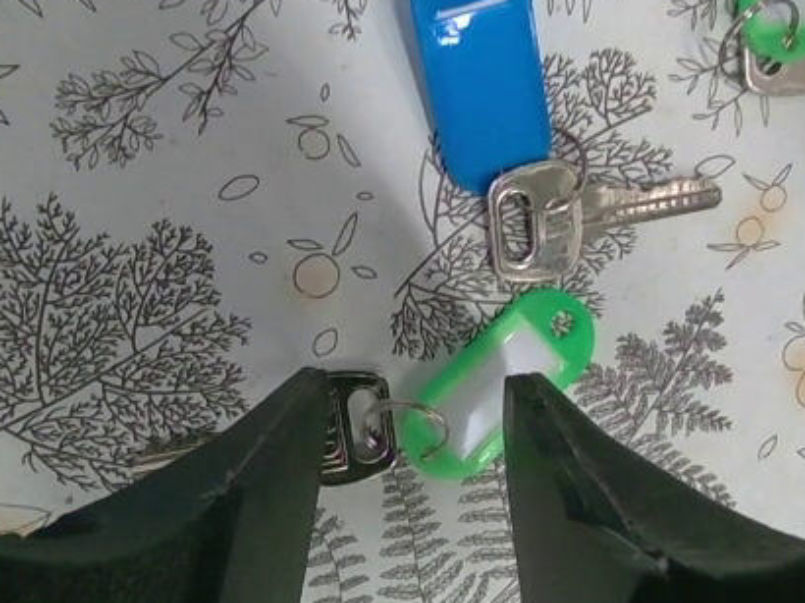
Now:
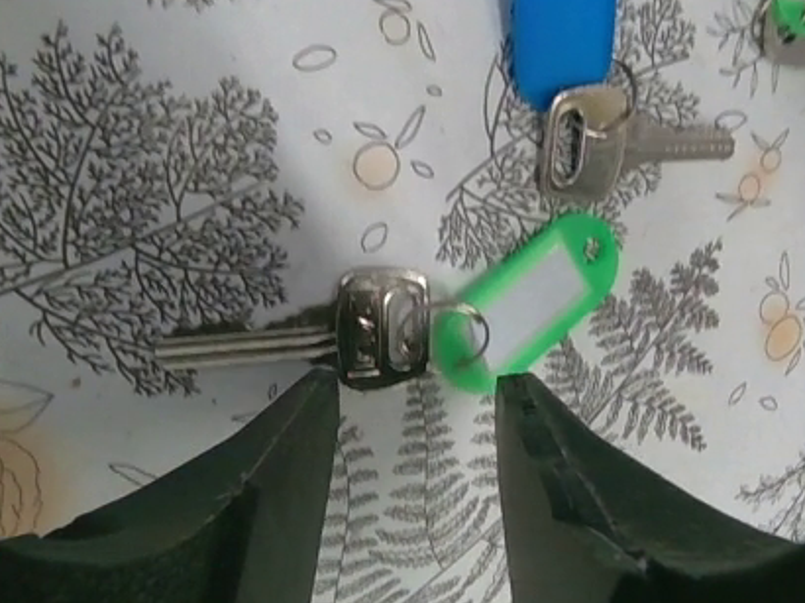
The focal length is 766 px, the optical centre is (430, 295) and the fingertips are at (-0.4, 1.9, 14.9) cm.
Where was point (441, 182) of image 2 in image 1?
[386, 281]
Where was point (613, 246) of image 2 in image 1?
[587, 316]
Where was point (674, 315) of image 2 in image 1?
[674, 375]
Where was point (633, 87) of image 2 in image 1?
[583, 156]
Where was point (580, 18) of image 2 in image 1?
[504, 101]
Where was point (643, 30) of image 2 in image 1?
[590, 92]
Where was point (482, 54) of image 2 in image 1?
[410, 151]
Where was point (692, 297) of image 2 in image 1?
[694, 355]
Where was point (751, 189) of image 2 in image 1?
[751, 233]
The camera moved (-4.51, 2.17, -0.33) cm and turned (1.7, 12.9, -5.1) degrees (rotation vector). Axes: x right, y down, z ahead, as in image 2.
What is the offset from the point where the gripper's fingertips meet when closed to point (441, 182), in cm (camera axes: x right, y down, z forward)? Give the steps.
Match in image 1: (386, 281)
Lens distortion: small
With the camera's turn undone = (386, 281) rotated by (-1.7, -12.9, 5.1) degrees = (208, 292)
Parallax in x = 208 − 441 = -233 px
Pixels from centre = 208 − 430 = -222 px
Depth = (focal length × move right − pixels from centre × move ahead) / parallax = (766 × (-4.51) − (-222) × (-0.33)) / (-233) = (-3454.66 − 73.26) / (-233) = -3527.92 / (-233) = 15.1 cm
Right of the camera = (x − centre x) × depth / focal length = (441 − 430) × 15.1 / 766 = 0.2 cm
Down from the camera = (y − centre y) × depth / focal length = (182 − 295) × 15.1 / 766 = -2.2 cm
Offset = (right, down, depth) − fingertips = (0.2, -2.2, 15.1) − (-0.4, 1.9, 14.9) = (0.6, -4.1, 0.2) cm
Between the fingers? no
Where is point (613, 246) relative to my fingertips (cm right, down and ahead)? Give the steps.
Match in image 1: (587, 316)
Lens distortion: small
With the camera's turn undone = (587, 316) rotated by (-1.7, -12.9, 5.1) degrees = (409, 344)
Parallax in x = 409 − 613 = -204 px
Pixels from centre = 409 − 430 = -21 px
Depth = (focal length × move right − pixels from centre × move ahead) / parallax = (766 × (-4.51) − (-21) × (-0.33)) / (-204) = (-3454.66 − 6.93) / (-204) = -3461.59 / (-204) = 17.0 cm
Right of the camera = (x − centre x) × depth / focal length = (613 − 430) × 17.0 / 766 = 4.1 cm
Down from the camera = (y − centre y) × depth / focal length = (246 − 295) × 17.0 / 766 = -1.1 cm
Offset = (right, down, depth) − fingertips = (4.1, -1.1, 17.0) − (-0.4, 1.9, 14.9) = (4.5, -3.0, 2.1) cm
Between the fingers? no
